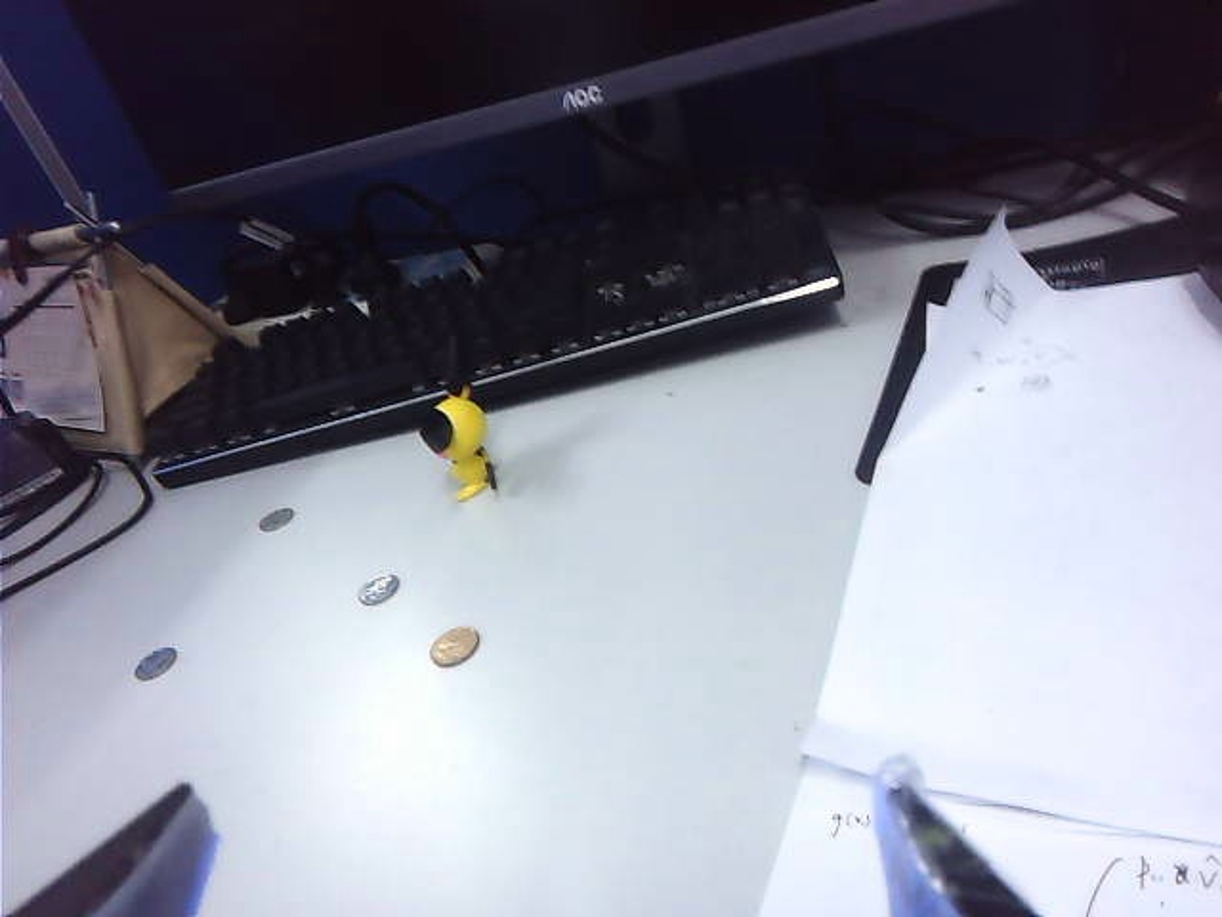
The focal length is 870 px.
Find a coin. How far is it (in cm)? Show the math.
Location: (455, 644)
Edge pixels: (437, 664), (472, 629)
Size in the image = √((472 - 437)² + (664 - 629)²) = 49 px
Actual size ≈ 1.9 cm
Depth = focal length · actual size / size in the image = 870 · 1.9 / 49 = 33.7 cm
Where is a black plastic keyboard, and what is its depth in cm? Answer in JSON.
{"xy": [669, 276], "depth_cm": 49.2}
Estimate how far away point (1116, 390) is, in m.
0.359
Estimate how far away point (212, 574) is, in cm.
44.4
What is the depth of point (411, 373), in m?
0.500
